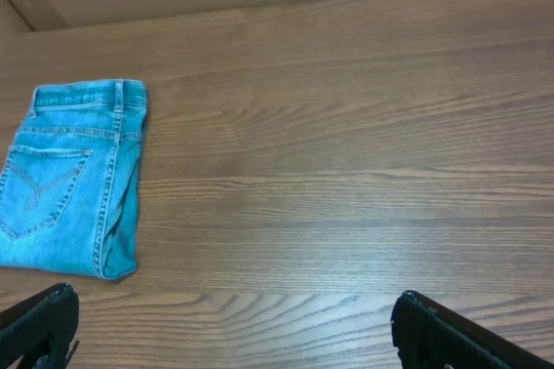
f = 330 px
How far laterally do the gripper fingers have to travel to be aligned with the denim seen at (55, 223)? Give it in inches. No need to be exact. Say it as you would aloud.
left by ten inches
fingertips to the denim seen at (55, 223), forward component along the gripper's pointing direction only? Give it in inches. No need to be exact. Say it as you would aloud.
twelve inches
